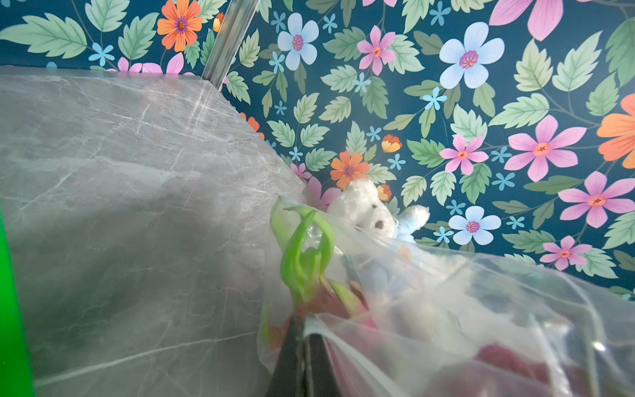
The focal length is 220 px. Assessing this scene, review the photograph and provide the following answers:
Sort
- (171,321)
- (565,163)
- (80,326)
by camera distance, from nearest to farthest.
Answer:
(80,326), (171,321), (565,163)

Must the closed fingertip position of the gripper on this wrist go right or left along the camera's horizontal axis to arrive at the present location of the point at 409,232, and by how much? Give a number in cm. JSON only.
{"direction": "right", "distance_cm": 20.3}

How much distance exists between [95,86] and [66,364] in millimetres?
301

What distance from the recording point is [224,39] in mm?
461

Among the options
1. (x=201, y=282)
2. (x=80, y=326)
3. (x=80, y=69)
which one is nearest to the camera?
(x=80, y=326)

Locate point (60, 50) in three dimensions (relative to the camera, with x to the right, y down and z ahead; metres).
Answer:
(-0.311, -0.177, 0.279)

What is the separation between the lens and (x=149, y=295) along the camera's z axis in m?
0.20

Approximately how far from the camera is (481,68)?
1.223ft

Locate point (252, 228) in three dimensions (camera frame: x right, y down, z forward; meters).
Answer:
(-0.079, 0.038, 0.319)

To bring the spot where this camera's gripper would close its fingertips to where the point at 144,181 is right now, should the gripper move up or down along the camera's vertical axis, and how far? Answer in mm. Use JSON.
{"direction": "up", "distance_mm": 71}

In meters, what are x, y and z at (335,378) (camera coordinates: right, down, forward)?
(0.008, 0.049, 0.065)

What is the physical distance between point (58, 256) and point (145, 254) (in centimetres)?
5.7

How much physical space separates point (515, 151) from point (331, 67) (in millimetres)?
373

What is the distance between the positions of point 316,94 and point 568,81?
0.41 m

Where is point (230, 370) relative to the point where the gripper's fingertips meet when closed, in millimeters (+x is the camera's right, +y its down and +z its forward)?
(-71, 99, 112)

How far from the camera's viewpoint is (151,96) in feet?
1.12

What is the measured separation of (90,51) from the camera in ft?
0.99

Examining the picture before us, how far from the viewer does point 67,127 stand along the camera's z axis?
0.24m

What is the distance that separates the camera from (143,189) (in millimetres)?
250

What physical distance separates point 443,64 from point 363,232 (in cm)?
31.0

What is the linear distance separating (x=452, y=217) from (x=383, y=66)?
1.083 ft

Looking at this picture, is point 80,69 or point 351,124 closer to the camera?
point 80,69

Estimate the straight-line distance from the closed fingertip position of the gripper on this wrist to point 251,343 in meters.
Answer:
0.17

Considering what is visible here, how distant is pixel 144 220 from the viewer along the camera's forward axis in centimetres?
23.2

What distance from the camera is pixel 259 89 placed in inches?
20.36

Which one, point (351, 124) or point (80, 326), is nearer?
point (80, 326)

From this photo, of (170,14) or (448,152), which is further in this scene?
(448,152)
